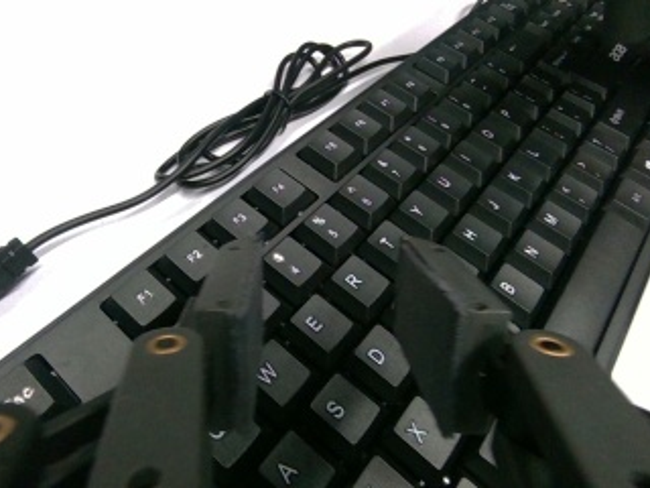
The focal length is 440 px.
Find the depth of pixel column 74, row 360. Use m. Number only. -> 0.109
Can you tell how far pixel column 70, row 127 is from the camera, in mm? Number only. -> 184
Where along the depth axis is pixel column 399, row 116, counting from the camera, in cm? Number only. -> 18.3
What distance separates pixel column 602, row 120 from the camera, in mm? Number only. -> 206
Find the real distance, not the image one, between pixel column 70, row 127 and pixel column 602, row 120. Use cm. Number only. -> 23.6
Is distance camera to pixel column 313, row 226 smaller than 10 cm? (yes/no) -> no
